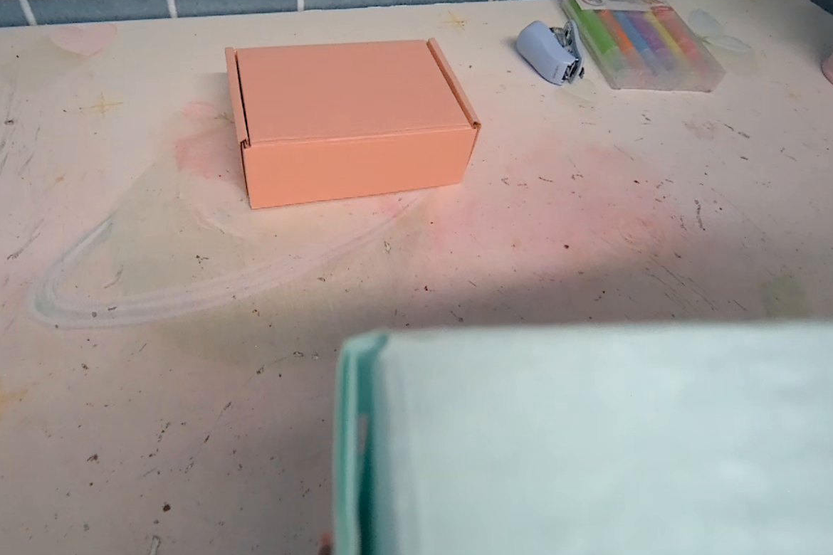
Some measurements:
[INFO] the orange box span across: 155 millimetres
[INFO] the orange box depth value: 302 millimetres
